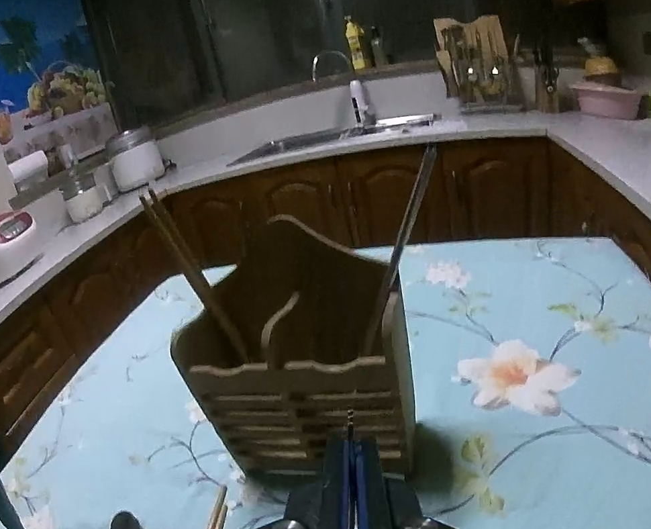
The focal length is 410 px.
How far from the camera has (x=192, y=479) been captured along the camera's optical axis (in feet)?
1.018

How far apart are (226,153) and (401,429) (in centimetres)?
196.8

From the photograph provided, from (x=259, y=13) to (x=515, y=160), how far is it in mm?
1478

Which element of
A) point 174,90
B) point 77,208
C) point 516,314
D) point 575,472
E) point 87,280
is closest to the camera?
point 575,472

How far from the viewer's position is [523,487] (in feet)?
0.763

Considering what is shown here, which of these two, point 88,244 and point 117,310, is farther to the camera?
point 117,310

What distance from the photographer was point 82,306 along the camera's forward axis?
1.138m

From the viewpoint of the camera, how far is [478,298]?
1.496 ft

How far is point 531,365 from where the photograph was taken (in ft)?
1.114

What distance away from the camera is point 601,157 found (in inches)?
29.81

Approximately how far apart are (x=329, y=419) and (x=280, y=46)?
80.66 inches

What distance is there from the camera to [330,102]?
1.803m

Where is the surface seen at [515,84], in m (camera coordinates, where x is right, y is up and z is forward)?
(0.749, 0.775, 1.462)

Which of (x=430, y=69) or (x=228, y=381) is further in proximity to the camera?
(x=430, y=69)

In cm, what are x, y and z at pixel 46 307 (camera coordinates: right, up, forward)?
(-81.6, -8.6, 100.8)

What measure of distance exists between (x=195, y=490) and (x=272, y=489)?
0.239 ft

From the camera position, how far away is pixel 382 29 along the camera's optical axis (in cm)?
171.4

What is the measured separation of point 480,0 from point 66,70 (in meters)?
2.089

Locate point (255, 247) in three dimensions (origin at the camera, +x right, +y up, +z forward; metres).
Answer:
(-0.048, 0.012, 0.284)

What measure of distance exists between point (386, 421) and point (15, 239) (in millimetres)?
1336

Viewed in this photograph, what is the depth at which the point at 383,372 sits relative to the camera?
0.741 ft

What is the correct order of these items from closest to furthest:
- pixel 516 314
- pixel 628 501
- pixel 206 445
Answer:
pixel 628 501
pixel 206 445
pixel 516 314

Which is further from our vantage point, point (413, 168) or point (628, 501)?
point (413, 168)
